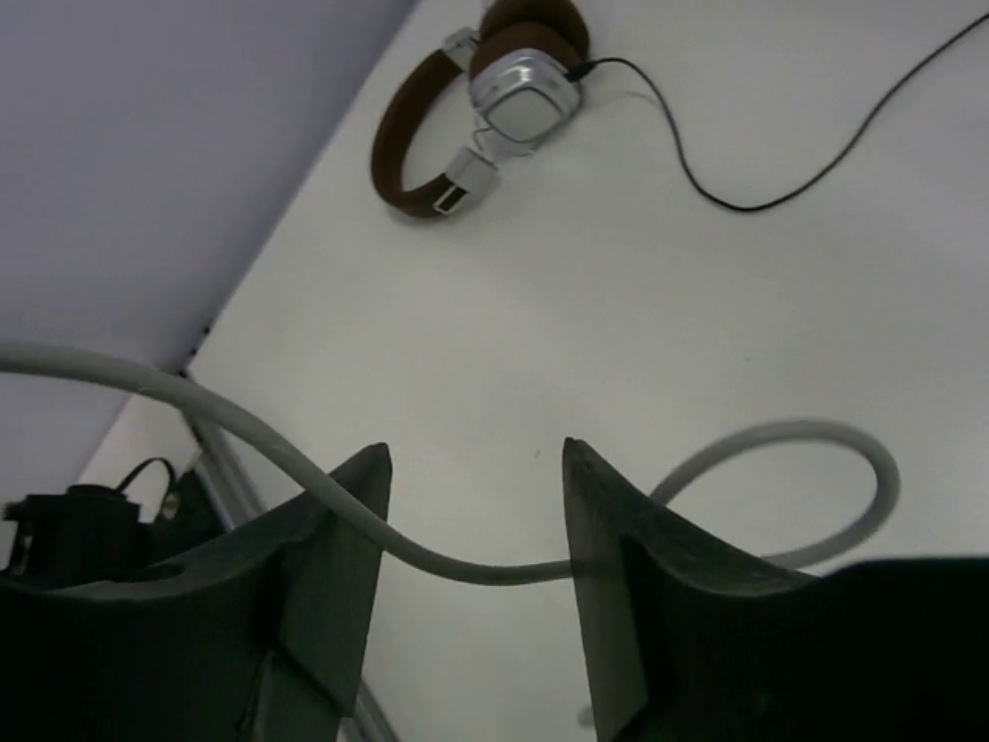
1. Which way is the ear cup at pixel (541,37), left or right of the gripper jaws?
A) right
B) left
A
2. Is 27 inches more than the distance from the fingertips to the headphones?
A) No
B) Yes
B
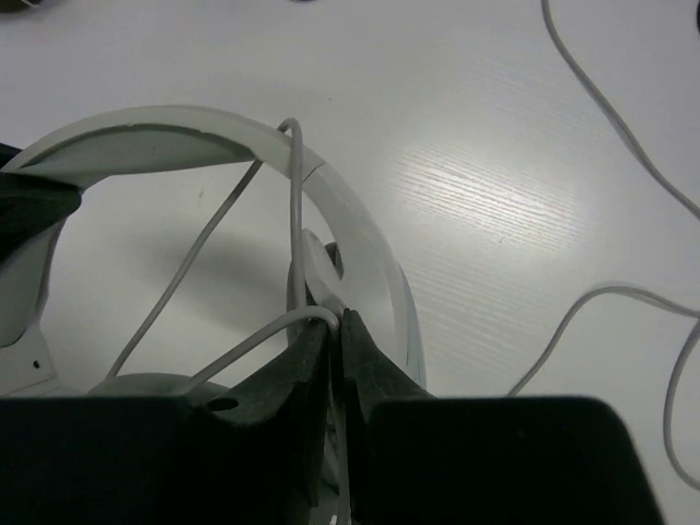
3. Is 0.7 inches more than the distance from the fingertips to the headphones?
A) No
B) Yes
A
